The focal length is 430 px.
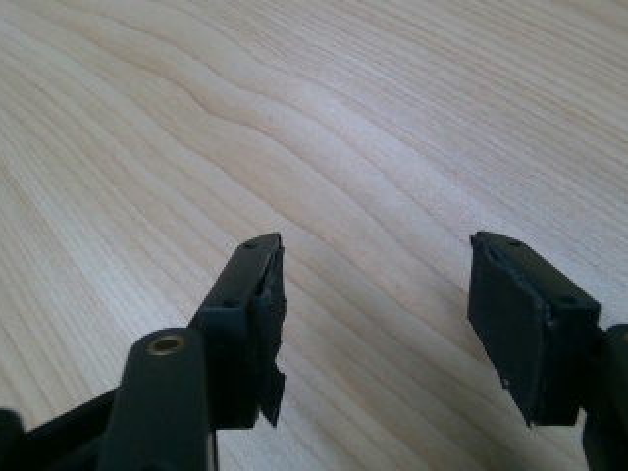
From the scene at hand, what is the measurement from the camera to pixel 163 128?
160 millimetres

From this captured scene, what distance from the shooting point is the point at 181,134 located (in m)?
0.157

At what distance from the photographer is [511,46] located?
0.462ft

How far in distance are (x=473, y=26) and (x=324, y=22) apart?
0.180 ft

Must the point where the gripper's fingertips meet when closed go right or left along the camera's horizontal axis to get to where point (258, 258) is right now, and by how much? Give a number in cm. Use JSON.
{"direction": "left", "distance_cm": 2.7}

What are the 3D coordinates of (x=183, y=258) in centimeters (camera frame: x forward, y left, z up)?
(13.9, 4.1, -0.7)

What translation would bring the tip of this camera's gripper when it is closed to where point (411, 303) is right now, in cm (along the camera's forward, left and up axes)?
(0.7, -1.1, -1.0)

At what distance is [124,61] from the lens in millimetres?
177

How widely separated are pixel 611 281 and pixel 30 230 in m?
0.186

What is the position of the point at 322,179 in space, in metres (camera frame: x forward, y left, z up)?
(0.138, -0.003, 0.018)

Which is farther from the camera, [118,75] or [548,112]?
[118,75]

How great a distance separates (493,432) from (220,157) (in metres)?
0.118

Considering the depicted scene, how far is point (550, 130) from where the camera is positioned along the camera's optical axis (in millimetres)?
127

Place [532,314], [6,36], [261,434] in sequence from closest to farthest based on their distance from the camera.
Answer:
1. [532,314]
2. [261,434]
3. [6,36]

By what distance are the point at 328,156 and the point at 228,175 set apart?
3.5cm

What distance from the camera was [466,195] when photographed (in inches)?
4.95

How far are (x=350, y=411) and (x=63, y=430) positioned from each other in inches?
2.73

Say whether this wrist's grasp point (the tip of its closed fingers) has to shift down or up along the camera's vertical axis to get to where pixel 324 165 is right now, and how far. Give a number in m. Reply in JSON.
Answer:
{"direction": "up", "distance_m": 0.031}

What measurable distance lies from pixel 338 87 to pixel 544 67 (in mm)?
69

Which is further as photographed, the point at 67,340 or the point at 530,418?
the point at 67,340

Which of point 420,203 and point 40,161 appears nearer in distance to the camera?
point 420,203

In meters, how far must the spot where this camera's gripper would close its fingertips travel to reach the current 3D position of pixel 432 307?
0.021

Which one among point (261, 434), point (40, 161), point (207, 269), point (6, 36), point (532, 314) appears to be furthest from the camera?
point (6, 36)

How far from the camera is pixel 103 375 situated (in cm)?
13.0

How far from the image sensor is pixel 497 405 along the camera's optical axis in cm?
10.4

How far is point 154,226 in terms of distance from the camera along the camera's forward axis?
0.145m

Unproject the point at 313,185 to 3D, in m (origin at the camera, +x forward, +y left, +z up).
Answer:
(0.138, 0.000, 0.016)
